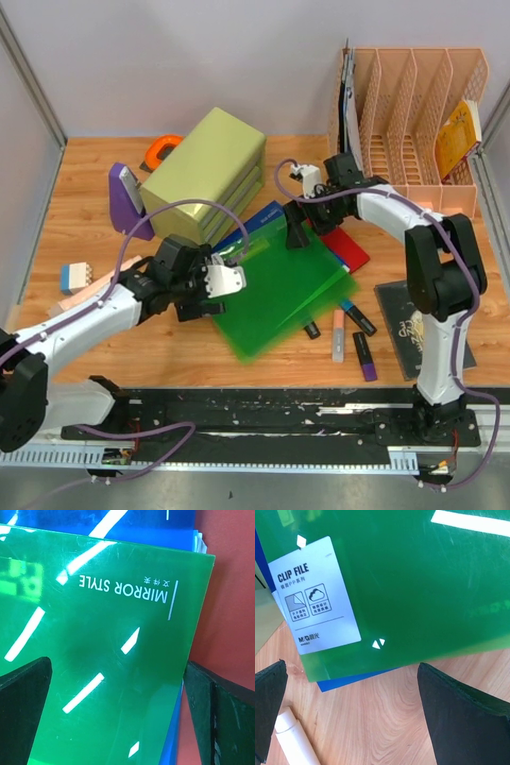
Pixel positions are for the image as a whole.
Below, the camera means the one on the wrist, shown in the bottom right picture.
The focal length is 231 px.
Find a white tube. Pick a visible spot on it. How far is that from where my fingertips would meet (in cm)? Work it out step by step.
Where the fingertips would meet: pixel (352, 666), depth ≈ 14.9 cm
White tube: pixel (295, 741), depth ≈ 27.4 cm
Ahead = object depth - fingertip depth = 27.4 - 14.9 = 12.5 cm
Right of the fingertips ≈ -7.0 cm
Down from the fingertips ≈ 10.4 cm
Total distance = sqrt(ahead^2 + right^2 + down^2) = sqrt(12.5^2 + (-7.0)^2 + 10.4^2) = 17.7 cm
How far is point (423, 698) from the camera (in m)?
0.138
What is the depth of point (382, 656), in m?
0.159
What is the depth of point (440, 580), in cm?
13.2
